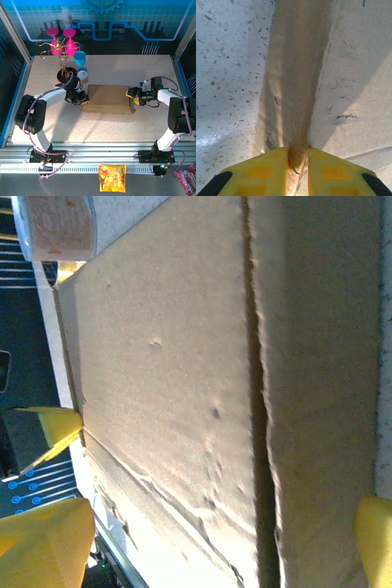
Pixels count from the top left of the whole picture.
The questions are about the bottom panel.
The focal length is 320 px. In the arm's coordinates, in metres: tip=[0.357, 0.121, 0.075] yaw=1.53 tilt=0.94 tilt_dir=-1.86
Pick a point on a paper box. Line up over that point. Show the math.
Paper box: pixel (161, 360)
Going straight down, the gripper lands at: (254, 499)
Error right in the image ≈ -0.063 m
Error up in the image ≈ 0.036 m
Image right, in the arm's axes = (cos(yaw), sin(yaw)) = (cos(1.53), sin(1.53)) = (0.041, 0.999)
Image up, in the arm's axes = (-sin(yaw), cos(yaw)) = (-0.999, 0.041)
Move = error right × image right + error up × image up = -0.063 × (0.041, 0.999) + 0.036 × (-0.999, 0.041) = (-0.039, -0.061) m
Target = tip + move = (0.357, 0.121) + (-0.039, -0.061) = (0.318, 0.060) m
Distance to move = √((-0.039)² + (-0.061)²) = 0.072 m
Lined up before moving (within 0.02 m)? 0.072 ≥ 0.02, so no
